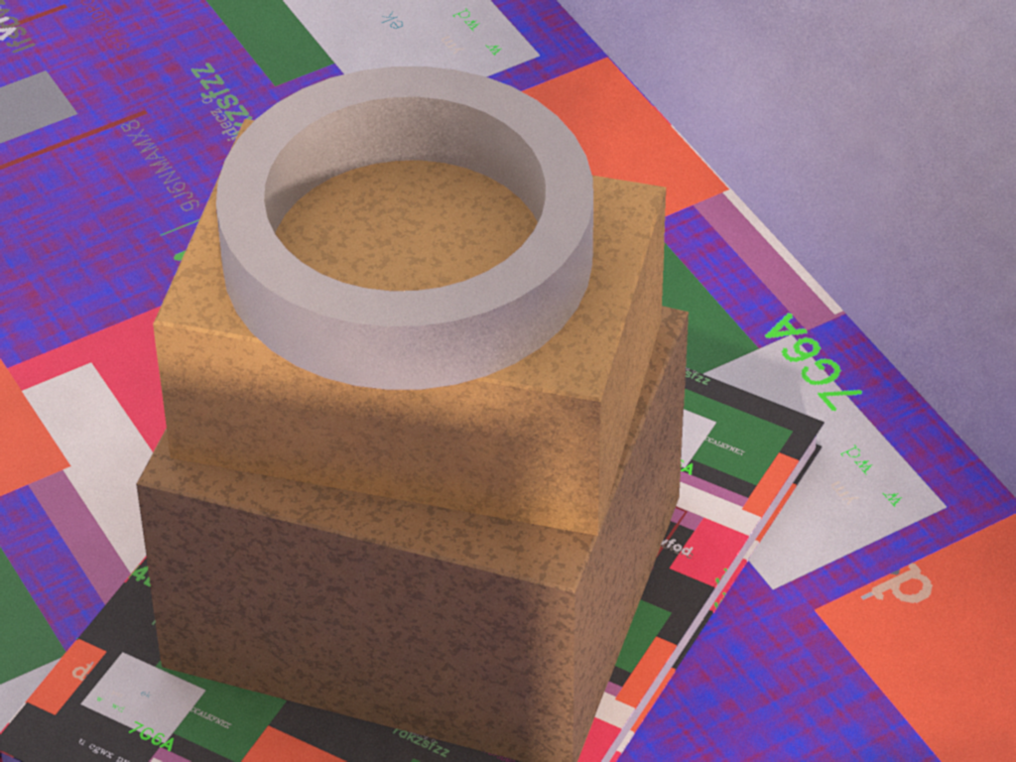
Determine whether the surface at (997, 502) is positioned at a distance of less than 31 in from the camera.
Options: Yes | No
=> No
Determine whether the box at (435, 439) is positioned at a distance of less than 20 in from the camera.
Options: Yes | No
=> No
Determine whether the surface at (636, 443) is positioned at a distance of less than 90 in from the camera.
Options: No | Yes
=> Yes
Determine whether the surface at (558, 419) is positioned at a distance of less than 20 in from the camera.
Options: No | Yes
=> No
